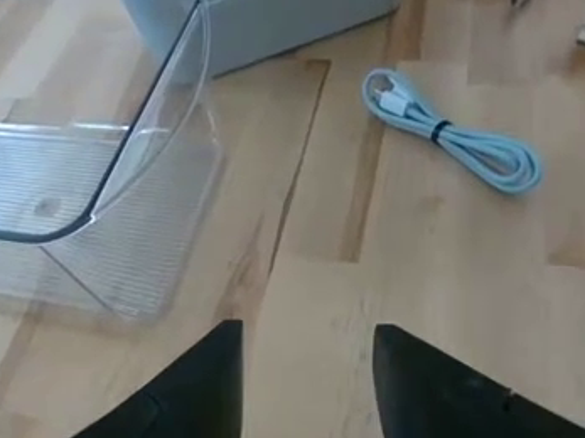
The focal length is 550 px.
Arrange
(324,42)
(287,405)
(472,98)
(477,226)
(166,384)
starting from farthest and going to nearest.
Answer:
(324,42) → (472,98) → (477,226) → (287,405) → (166,384)

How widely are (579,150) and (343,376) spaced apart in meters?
0.18

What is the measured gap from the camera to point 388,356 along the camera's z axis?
94 mm

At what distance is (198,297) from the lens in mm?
287

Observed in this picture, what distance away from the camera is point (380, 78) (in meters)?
0.35

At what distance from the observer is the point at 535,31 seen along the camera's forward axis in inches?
14.39

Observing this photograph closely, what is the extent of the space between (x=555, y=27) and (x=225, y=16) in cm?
21.1

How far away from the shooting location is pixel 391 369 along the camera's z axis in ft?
0.30

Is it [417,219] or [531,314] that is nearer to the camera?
[531,314]

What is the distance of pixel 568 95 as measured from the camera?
33.0 centimetres

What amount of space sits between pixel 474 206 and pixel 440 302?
0.06 m

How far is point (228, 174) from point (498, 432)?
11.09 inches

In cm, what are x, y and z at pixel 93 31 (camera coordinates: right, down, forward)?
(-16.3, -15.3, 44.5)

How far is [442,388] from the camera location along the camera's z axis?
0.250 feet

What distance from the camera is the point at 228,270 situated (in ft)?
0.96

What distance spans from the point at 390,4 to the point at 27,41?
0.29 metres

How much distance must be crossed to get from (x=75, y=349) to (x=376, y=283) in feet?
0.53

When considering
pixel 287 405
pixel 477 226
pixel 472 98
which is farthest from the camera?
pixel 472 98

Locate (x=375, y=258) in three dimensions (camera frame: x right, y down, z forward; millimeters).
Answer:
(42, 21, 286)

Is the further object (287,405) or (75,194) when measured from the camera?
(75,194)

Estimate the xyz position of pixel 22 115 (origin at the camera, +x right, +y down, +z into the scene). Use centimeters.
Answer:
(-20.0, -7.7, 39.5)

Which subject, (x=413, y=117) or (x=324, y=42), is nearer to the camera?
(x=413, y=117)

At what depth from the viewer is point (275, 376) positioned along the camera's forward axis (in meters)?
0.26
